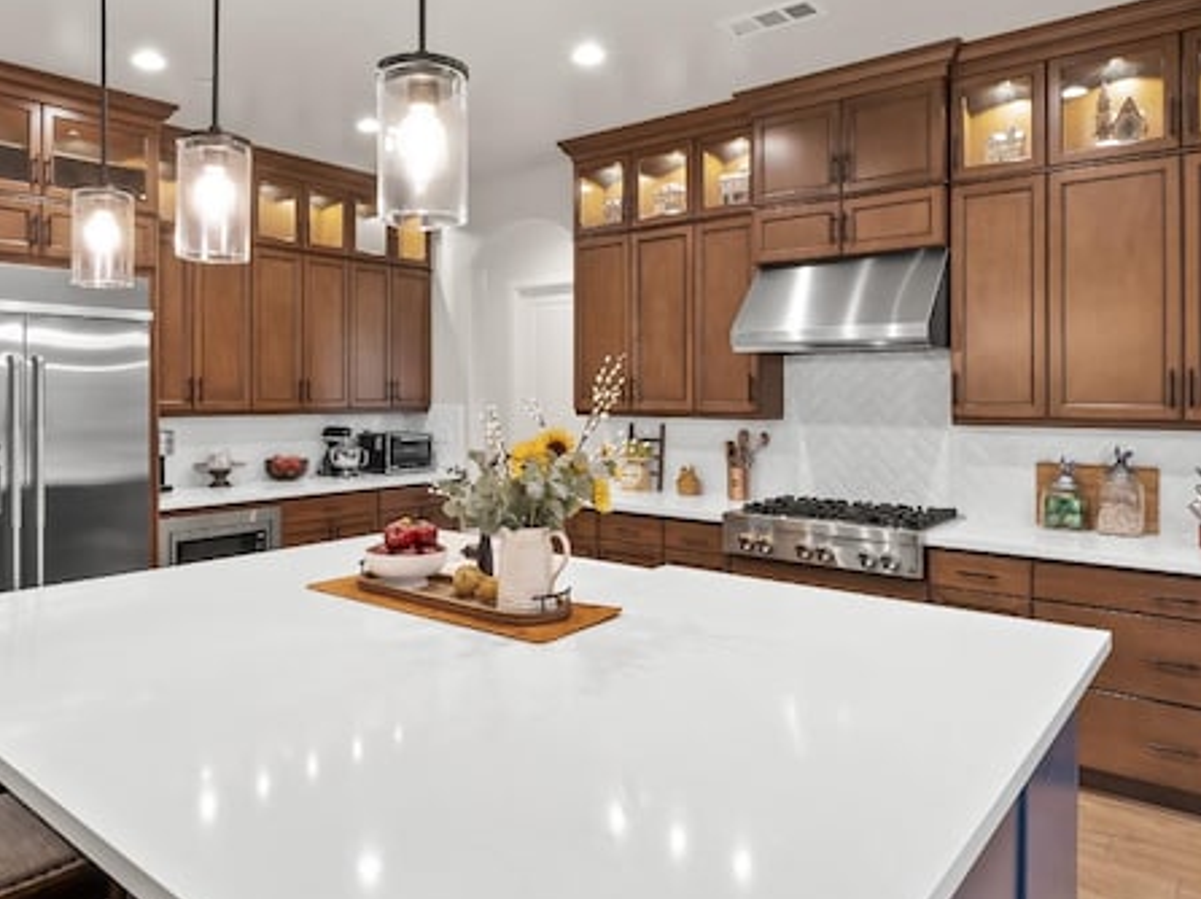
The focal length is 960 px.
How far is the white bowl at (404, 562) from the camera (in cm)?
232.8
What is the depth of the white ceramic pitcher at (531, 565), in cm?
201.0
